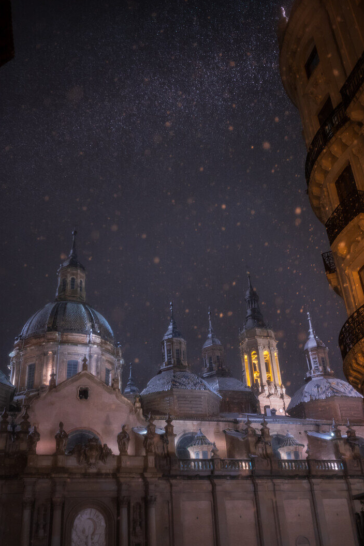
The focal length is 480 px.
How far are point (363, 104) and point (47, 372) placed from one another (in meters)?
41.2

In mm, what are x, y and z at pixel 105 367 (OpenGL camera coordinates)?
(-8383, -10467, -52378)

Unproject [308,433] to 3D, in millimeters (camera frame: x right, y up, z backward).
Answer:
(12300, -15595, -46117)

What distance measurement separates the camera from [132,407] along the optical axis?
3878cm

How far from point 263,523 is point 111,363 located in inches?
986

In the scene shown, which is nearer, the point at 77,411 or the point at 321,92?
the point at 321,92

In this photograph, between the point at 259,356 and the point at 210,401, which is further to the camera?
the point at 259,356

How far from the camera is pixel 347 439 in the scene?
41.6 m

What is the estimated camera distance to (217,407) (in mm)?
51747

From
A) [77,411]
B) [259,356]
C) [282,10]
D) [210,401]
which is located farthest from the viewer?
[259,356]

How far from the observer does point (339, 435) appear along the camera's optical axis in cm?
4180

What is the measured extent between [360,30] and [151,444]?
28.1 metres

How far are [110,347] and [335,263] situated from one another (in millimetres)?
37082

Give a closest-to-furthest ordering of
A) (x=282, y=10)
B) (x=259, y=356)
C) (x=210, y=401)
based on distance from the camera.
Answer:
(x=282, y=10) → (x=210, y=401) → (x=259, y=356)

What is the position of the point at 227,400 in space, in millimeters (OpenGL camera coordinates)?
(5791, -16232, -60464)

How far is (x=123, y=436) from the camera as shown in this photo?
33407 mm

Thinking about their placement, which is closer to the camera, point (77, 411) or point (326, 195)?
point (326, 195)

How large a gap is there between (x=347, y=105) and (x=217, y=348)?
5988 cm

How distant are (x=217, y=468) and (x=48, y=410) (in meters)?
13.4

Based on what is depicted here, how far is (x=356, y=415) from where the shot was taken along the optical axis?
184 ft

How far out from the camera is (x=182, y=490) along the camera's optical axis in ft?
110

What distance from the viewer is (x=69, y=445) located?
35878mm

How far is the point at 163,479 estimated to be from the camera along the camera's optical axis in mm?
33155
